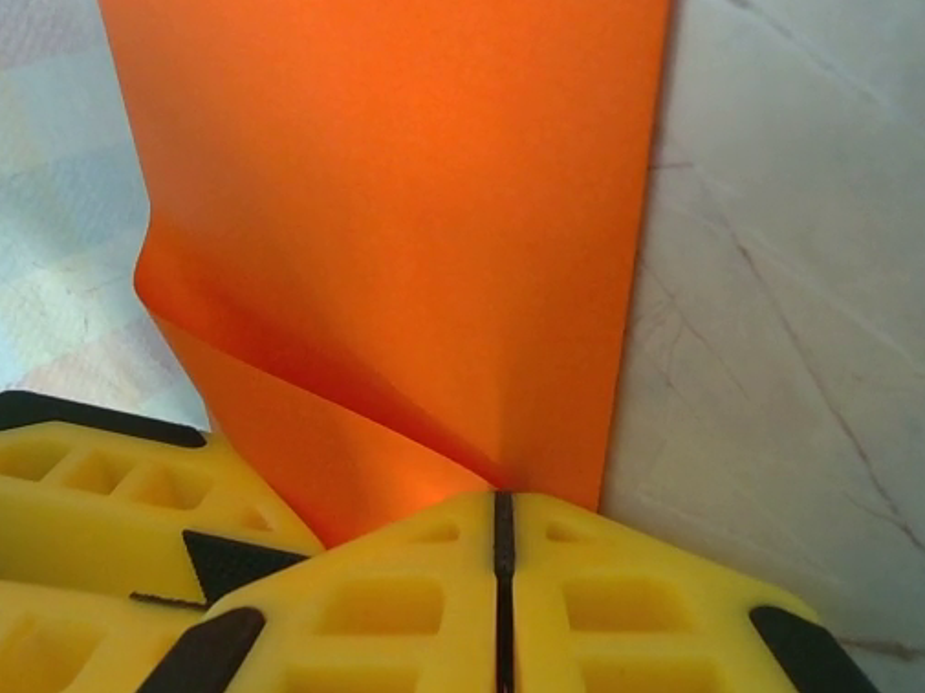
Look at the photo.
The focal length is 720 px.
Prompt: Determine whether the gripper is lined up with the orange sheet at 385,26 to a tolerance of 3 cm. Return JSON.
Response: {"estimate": false}

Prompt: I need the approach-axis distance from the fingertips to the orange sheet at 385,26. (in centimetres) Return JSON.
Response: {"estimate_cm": 0.9}

